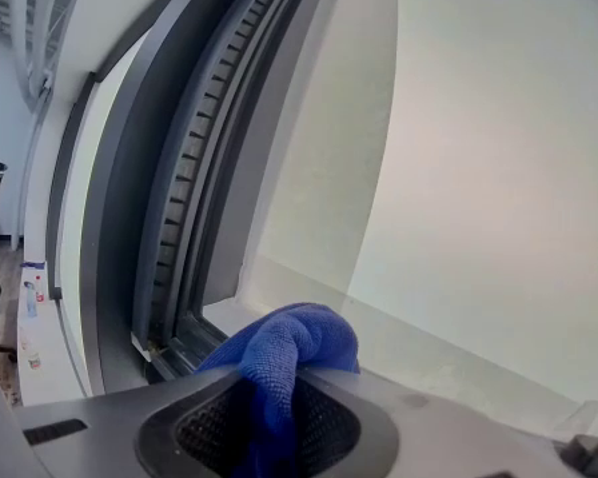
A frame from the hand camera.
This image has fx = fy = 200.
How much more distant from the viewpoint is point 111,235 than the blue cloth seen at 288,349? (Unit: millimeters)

22 millimetres.

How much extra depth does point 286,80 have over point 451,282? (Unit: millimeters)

31 millimetres.

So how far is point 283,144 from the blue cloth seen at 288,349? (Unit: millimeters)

160 millimetres.

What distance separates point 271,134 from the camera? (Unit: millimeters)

155 millimetres.

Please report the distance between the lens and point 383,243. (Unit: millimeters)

139 millimetres.

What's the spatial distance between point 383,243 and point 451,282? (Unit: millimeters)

53 millimetres.

